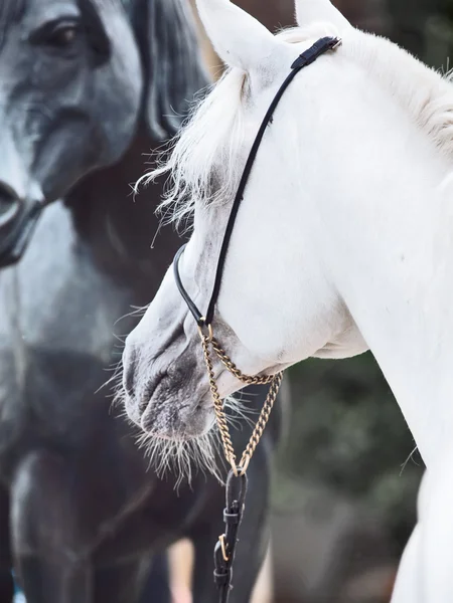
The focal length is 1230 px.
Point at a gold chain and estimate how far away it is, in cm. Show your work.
Location: (219, 402)
Endpoints: (210, 329), (246, 470)
Apparent span = sqrt((246 - 210)**2 + (470 - 329)**2) = 146 px
Physical span ~ 22.1 cm
Depth = focal length * physical span / apparent span = 1230 * 22.1 / 146 = 186.2 cm
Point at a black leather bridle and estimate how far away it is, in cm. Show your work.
Location: (244, 180)
Endpoints: (191, 313), (324, 37)
Apparent span = sqrt((324 - 191)**2 + (313 - 37)**2) = 306 px
Physical span ~ 40.0 cm
Depth = focal length * physical span / apparent span = 1230 * 40.0 / 306 = 160.8 cm
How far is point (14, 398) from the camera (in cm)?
222.0
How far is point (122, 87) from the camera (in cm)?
223.5
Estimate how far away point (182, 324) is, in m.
1.80
